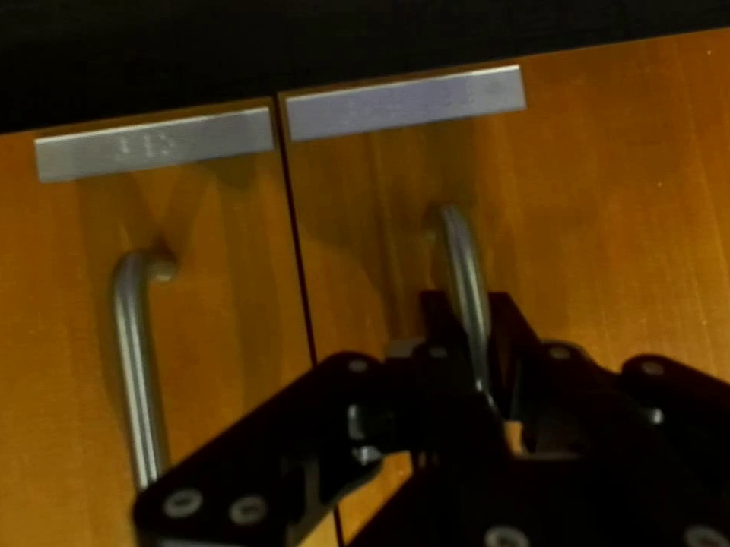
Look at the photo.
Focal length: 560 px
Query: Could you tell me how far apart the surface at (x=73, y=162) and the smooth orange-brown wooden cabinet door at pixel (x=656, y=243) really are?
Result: 18.7 centimeters
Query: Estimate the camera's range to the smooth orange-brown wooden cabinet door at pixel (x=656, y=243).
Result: 17.6 centimeters
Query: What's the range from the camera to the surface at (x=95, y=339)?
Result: 17.6 centimeters
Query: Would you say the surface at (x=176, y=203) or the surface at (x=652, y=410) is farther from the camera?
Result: The surface at (x=176, y=203)
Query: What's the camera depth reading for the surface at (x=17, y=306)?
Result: 17.6 centimeters
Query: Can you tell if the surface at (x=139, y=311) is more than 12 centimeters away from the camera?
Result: Yes
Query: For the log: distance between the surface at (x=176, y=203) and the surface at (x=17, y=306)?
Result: 5.9 centimeters
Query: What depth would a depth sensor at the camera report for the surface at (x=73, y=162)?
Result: 17.8 centimeters
